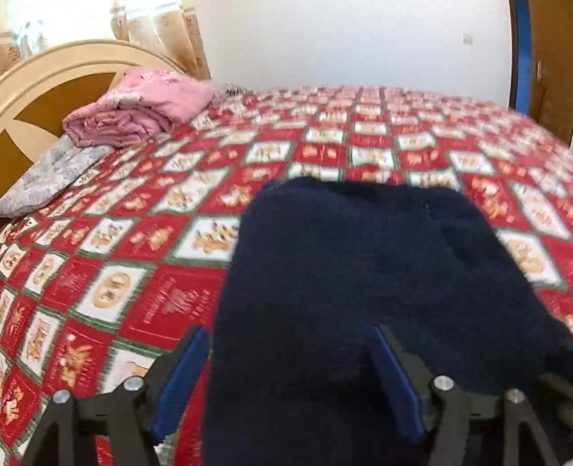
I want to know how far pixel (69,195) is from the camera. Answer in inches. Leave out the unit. 22
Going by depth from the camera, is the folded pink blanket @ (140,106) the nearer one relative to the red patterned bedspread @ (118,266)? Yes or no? no
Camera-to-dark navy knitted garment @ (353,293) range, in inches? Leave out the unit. 6
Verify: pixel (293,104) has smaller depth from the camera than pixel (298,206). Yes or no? no
